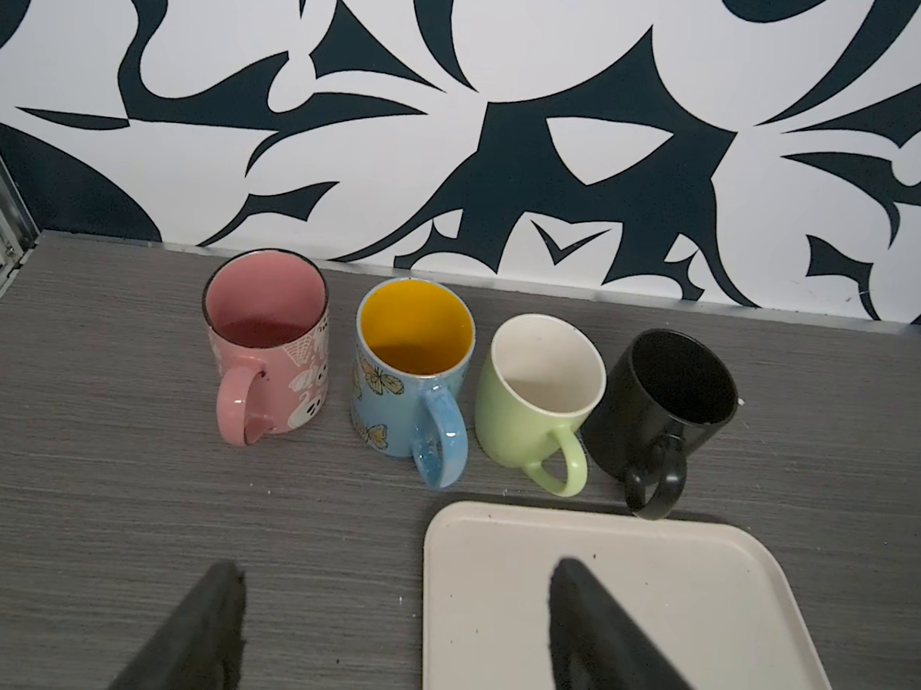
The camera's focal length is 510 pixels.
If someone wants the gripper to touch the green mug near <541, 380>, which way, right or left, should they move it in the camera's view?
right
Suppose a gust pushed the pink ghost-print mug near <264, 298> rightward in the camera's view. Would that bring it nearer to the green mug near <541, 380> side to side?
yes
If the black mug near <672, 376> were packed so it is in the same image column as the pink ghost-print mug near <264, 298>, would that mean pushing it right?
no
